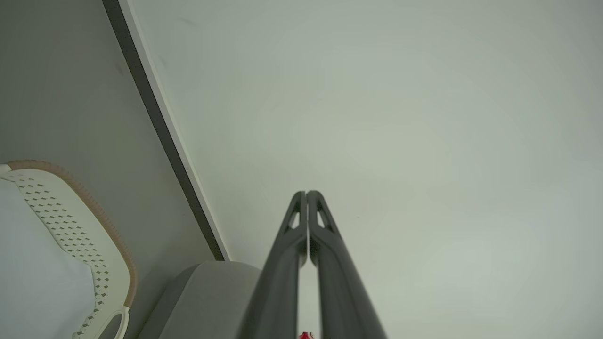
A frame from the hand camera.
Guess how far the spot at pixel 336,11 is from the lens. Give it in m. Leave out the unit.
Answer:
0.497
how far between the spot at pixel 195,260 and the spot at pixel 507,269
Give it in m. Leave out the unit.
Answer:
1.233
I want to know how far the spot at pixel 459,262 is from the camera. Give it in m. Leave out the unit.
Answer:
0.895
